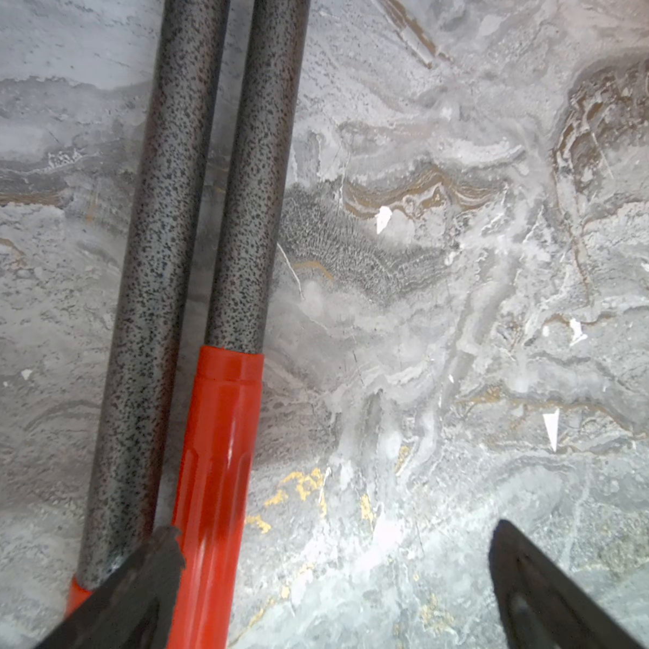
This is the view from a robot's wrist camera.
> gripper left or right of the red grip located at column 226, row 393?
Right.
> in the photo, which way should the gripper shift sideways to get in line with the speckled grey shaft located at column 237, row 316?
Left.
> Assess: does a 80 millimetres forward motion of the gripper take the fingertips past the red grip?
Yes.
